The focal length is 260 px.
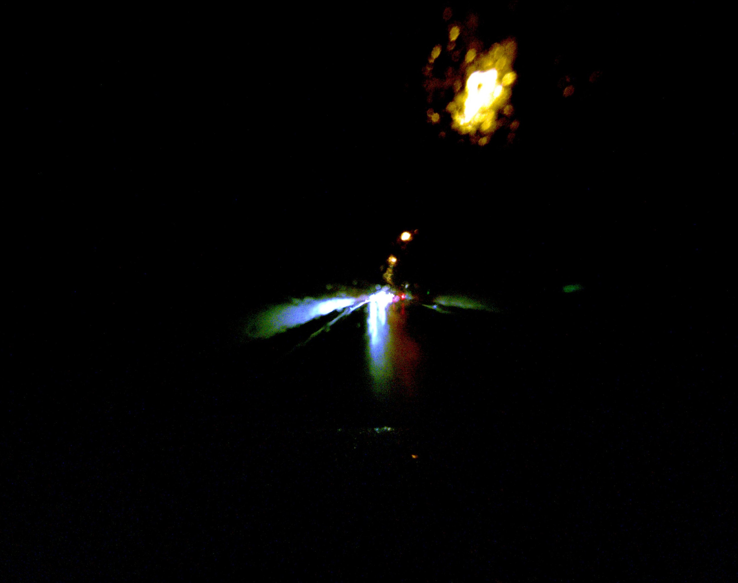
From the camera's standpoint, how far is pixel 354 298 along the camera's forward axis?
39339 millimetres

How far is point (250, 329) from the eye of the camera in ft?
24.0

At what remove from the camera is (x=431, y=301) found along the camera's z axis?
31387mm

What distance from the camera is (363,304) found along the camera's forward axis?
3637 cm

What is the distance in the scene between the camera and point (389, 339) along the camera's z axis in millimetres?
9135

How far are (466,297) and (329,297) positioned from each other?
10.4 metres

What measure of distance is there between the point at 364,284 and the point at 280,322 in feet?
158

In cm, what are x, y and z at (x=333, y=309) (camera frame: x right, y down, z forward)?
(-305, 120, 2137)

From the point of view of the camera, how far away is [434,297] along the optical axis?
3008 cm

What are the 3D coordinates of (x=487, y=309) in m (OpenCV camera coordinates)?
(6.95, 0.92, 15.37)

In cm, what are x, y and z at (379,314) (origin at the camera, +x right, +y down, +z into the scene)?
(63, 148, 1859)

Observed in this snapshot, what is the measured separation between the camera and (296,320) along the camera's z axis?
452 inches

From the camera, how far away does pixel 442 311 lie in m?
19.7

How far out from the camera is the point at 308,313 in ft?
44.7
